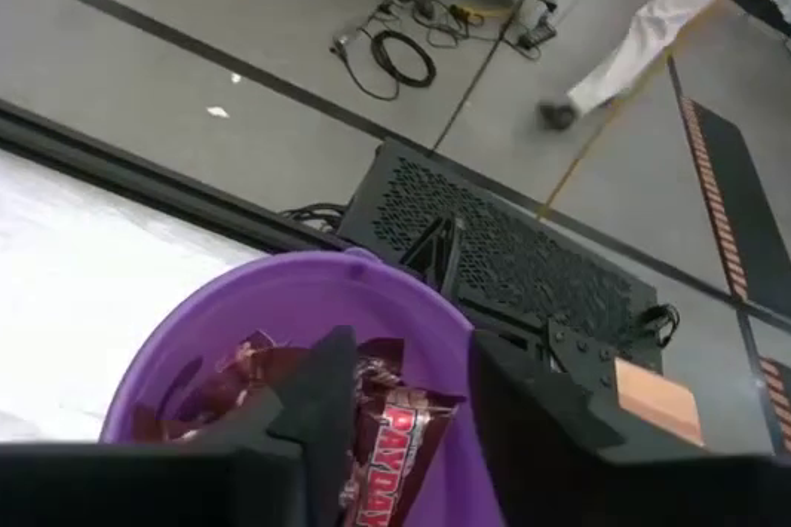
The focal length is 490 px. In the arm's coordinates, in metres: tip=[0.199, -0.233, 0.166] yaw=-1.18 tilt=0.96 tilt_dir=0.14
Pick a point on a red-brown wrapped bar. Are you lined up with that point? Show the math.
Red-brown wrapped bar: at (391, 438)
Going straight down, the gripper lands at: (275, 470)
Gap right in the image ≈ 0.026 m
Gap up in the image ≈ -0.002 m
Image right, in the arm's axes = (cos(yaw), sin(yaw)) = (cos(-1.18), sin(-1.18)) = (0.381, -0.925)
Image up, in the arm's axes = (-sin(yaw), cos(yaw)) = (0.925, 0.381)
Move = gap right · image right + gap up · image up = 0.026 · (0.381, -0.925) + (-0.002) · (0.925, 0.381) = (0.008, -0.025) m
Goal = tip + move = (0.199, -0.233) + (0.008, -0.025) = (0.207, -0.258) m
Distance to move = √(0.008² + (-0.025)²) = 0.026 m
Lined up (within 0.02 m)? 0.026 ≥ 0.02, so no
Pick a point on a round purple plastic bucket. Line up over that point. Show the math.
Round purple plastic bucket: at (175, 362)
Going straight down, the gripper lands at: (275, 470)
Gap right in the image ≈ -0.054 m
Gap up in the image ≈ 0.017 m
Image right, in the arm's axes = (cos(yaw), sin(yaw)) = (cos(-1.18), sin(-1.18)) = (0.381, -0.925)
Image up, in the arm's axes = (-sin(yaw), cos(yaw)) = (0.925, 0.381)
Move = gap right · image right + gap up · image up = -0.054 · (0.381, -0.925) + 0.017 · (0.925, 0.381) = (-0.005, 0.056) m
Goal = tip + move = (0.199, -0.233) + (-0.005, 0.056) = (0.194, -0.177) m
Distance to move = √((-0.005)² + 0.056²) = 0.056 m
Already lined up (within 0.02 m)? 0.056 ≥ 0.02, so no
